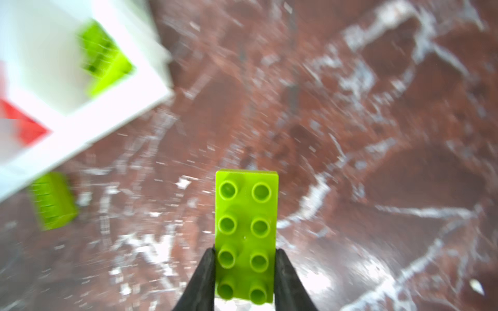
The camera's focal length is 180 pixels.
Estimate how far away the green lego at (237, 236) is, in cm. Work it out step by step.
Actual span ≈ 2.9 cm
Edges: (215, 235), (275, 238)
Apparent span = √((275 − 215)² + (238 − 235)²) = 60 px
Distance = focal length × actual span ÷ apparent span = 180 × 2.9 ÷ 60 = 8.7 cm
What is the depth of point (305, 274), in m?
0.150
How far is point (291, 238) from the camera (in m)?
0.156
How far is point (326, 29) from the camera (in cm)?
15.8
